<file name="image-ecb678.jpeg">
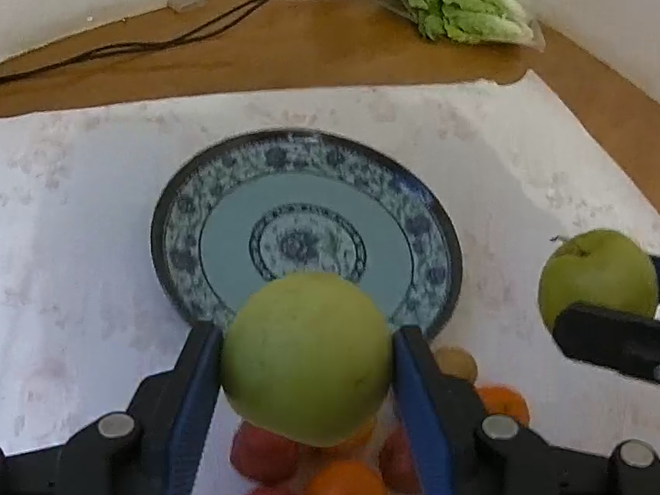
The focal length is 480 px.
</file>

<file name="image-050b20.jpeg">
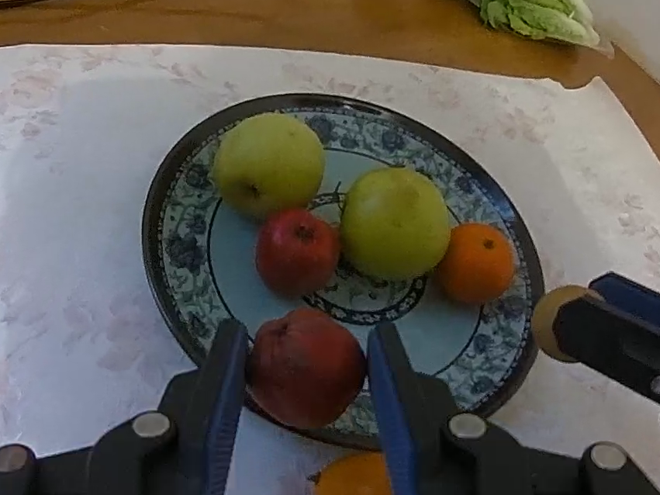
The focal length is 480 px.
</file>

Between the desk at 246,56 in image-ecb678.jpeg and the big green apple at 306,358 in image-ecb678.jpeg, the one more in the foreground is the big green apple.
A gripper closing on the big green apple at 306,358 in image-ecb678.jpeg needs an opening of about 4.0 cm.
